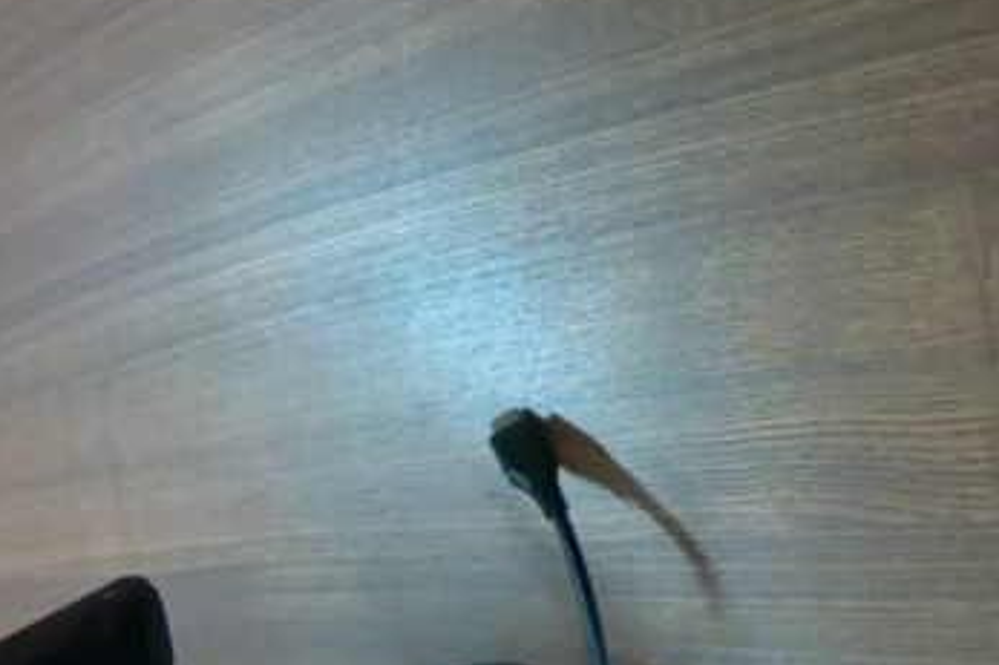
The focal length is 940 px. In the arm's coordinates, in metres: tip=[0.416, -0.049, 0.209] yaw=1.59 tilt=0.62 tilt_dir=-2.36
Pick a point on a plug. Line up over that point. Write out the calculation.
Plug: pixel (525, 456)
Spot straight below the gripper: (937, 409)
Offset right in the picture ≈ -0.151 m
Offset up in the picture ≈ -0.026 m
Picture right, in the arm's axes = (cos(yaw), sin(yaw)) = (cos(1.59), sin(1.59)) = (-0.019, 1.000)
Picture up, in the arm's axes = (-sin(yaw), cos(yaw)) = (-1.000, -0.019)
Move = offset right × picture right + offset up × picture up = -0.151 × (-0.019, 1.000) + (-0.026) × (-1.000, -0.019) = (0.029, -0.151) m
Goal = tip + move = (0.416, -0.049) + (0.029, -0.151) = (0.445, -0.200) m
Length of the move = √(0.029² + (-0.151)²) = 0.154 m
Already lined up (within 0.02 m)? 0.154 ≥ 0.02, so no
